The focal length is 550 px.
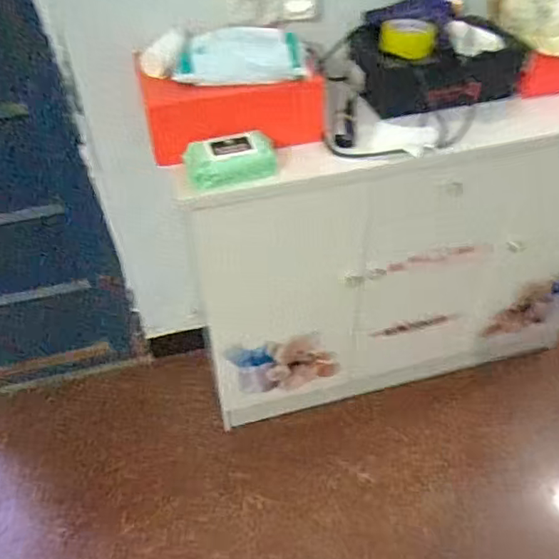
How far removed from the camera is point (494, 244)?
1.396 meters

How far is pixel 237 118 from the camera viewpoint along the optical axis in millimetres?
1077

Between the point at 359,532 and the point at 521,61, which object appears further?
the point at 359,532

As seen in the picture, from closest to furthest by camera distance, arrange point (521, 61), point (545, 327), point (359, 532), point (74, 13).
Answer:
1. point (74, 13)
2. point (521, 61)
3. point (359, 532)
4. point (545, 327)

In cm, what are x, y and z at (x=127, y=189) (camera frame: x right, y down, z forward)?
(-38.1, -22.7, 139.0)

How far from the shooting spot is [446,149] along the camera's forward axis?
111.7 cm

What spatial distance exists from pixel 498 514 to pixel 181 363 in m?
1.010

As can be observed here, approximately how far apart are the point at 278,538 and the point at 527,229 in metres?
1.015

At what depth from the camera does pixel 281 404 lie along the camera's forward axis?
157.5 centimetres

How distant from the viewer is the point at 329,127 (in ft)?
3.793

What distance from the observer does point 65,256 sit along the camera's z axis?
61.98 inches

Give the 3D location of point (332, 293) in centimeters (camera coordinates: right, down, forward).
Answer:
(13.2, 3.5, 137.5)

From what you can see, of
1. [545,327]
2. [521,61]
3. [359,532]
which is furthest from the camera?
[545,327]

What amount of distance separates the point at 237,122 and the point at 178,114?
114mm

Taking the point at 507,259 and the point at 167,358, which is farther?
the point at 167,358

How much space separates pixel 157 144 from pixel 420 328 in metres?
0.873

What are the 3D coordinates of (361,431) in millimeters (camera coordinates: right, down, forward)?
(241, 444, 1622)

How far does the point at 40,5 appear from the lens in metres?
1.063

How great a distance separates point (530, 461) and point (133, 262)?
1245 mm

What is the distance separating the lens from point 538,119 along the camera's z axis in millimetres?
1282

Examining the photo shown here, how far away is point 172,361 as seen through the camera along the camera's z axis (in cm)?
175.3

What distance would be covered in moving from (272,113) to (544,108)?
26.12 inches

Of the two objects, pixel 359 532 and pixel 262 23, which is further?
pixel 359 532
